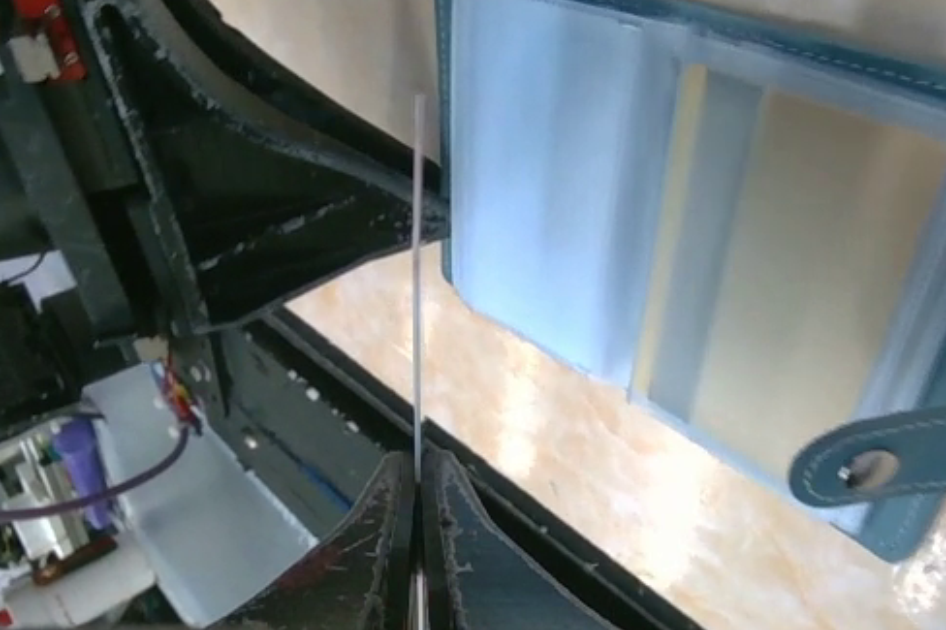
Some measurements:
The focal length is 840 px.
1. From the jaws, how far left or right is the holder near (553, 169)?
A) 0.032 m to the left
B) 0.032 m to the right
B
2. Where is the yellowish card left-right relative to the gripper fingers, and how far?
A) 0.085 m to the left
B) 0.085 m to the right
B
